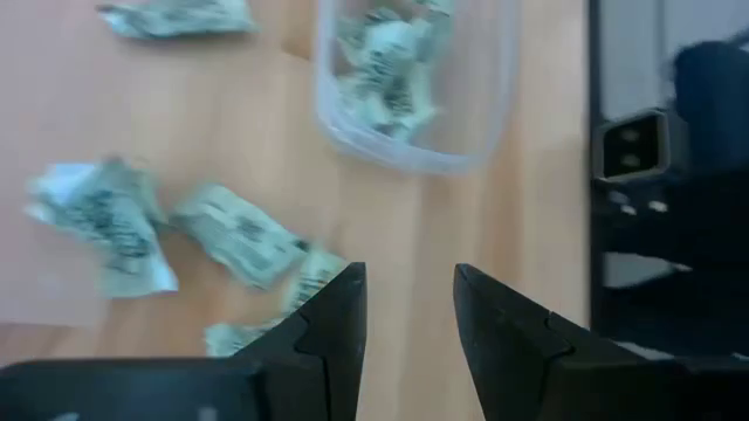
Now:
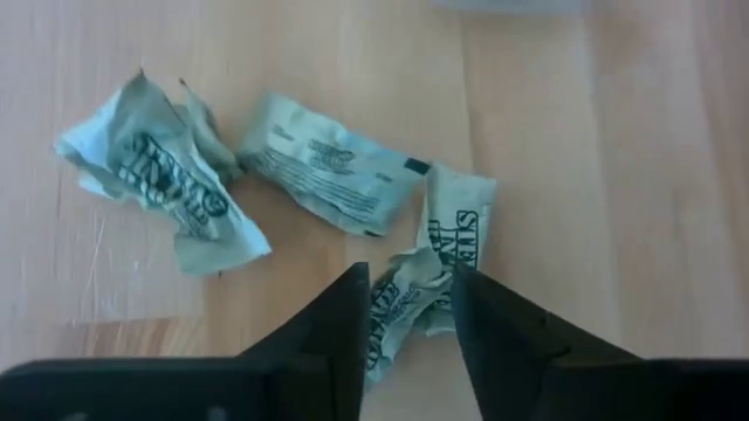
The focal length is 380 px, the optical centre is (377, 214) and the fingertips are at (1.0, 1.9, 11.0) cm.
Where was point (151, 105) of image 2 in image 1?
[119, 177]
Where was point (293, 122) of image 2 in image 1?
[227, 201]
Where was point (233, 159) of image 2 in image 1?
[166, 219]
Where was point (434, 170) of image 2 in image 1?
[312, 250]
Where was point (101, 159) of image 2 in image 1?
[63, 202]
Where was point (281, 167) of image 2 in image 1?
[210, 228]
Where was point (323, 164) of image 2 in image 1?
[243, 231]
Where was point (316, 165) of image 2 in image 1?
[238, 231]
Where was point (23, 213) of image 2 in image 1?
out of view
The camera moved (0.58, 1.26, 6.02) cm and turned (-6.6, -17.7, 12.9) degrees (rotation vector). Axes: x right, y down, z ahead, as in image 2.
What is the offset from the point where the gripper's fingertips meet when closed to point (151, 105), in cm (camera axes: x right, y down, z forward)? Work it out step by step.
Same point in image 1: (119, 177)
Lens distortion: small
With the camera's turn undone = (119, 177) rotated by (6.6, 17.7, -12.9) degrees = (257, 180)
Parallax in x = 257 - 151 = 106 px
Pixels from centre = 257 - 377 = -120 px
Depth = (focal length * move right - pixels from centre * move ahead) / parallax = (380 * 0.58 - (-120) * 6.02) / 106 = (220.4 - (-722.4)) / 106 = 942.8 / 106 = 8.9 cm
Right of the camera = (x - centre x) * depth / focal length = (151 - 377) * 8.9 / 380 = -5.3 cm
Down from the camera = (y - centre y) * depth / focal length = (105 - 214) * 8.9 / 380 = -2.6 cm
From the fingertips = (right, down, depth) - fingertips = (-5.3, -2.6, 8.9) - (1.0, 1.9, 11.0) = (-6.3, -4.5, -2.1) cm
Would the fingertips close on that exact spot? no
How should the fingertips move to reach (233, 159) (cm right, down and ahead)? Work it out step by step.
Same point in image 1: (166, 219)
Lens distortion: small
With the camera's turn undone = (166, 219) rotated by (6.6, 17.7, -12.9) degrees = (301, 207)
Parallax in x = 301 - 233 = 68 px
Pixels from centre = 301 - 377 = -76 px
Depth = (focal length * move right - pixels from centre * move ahead) / parallax = (380 * 0.58 - (-76) * 6.02) / 68 = (220.4 - (-457.52)) / 68 = 677.92 / 68 = 10.0 cm
Right of the camera = (x - centre x) * depth / focal length = (233 - 377) * 10.0 / 380 = -3.8 cm
Down from the camera = (y - centre y) * depth / focal length = (159 - 214) * 10.0 / 380 = -1.4 cm
From the fingertips = (right, down, depth) - fingertips = (-3.8, -1.4, 10.0) - (1.0, 1.9, 11.0) = (-4.8, -3.3, -1.0) cm
Would the fingertips close on that exact spot? no
